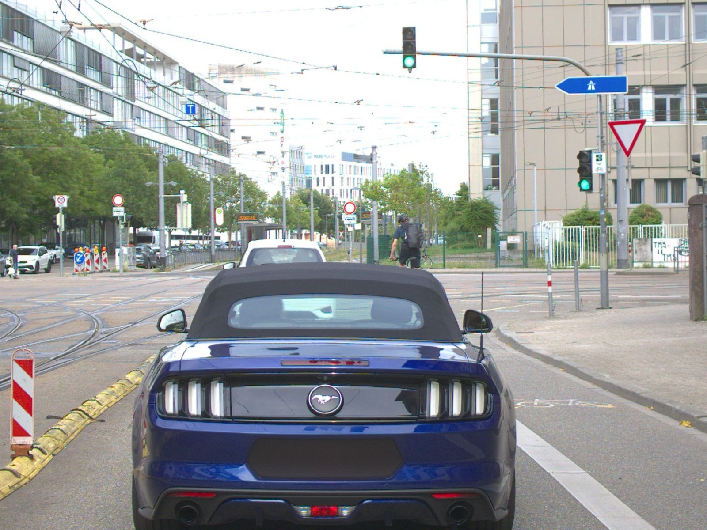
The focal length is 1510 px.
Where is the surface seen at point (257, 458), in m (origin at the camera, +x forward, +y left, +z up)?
(6.50, 0.41, -0.83)

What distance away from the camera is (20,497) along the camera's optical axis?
912 cm

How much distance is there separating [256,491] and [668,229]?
225 feet

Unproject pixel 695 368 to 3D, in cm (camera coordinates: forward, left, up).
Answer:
(1697, -384, -115)

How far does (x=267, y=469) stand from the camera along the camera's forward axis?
21.4 ft

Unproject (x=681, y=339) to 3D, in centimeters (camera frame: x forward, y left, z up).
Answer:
(2067, -448, -102)

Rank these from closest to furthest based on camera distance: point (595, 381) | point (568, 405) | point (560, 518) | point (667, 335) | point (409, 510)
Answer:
point (409, 510), point (560, 518), point (568, 405), point (595, 381), point (667, 335)

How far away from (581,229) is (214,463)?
6873cm

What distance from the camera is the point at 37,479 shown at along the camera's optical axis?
31.1ft

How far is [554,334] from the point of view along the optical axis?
2312 centimetres

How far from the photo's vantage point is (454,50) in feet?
97.3

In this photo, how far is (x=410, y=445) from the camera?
6511 mm

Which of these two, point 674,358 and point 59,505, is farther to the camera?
point 674,358

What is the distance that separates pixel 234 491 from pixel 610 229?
6841 cm

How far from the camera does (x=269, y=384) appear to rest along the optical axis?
6.63 metres

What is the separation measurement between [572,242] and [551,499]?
6296cm

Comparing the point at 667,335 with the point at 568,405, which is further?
the point at 667,335

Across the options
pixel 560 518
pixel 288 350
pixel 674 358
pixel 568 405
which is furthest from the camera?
pixel 674 358

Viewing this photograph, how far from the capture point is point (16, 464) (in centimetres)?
1023

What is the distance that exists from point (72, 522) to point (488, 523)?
2597 millimetres

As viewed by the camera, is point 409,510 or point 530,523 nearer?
point 409,510

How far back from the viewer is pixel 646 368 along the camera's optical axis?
17.2 meters

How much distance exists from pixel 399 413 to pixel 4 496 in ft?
10.6
